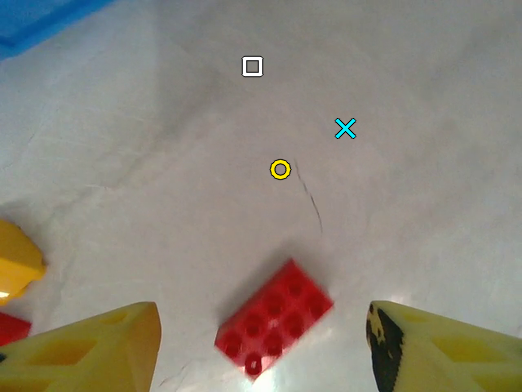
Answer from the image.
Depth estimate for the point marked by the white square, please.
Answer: 182 millimeters
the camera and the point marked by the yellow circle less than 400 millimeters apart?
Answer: yes
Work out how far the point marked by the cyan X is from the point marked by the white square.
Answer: 64 millimeters
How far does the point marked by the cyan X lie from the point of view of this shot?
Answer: 184 millimeters
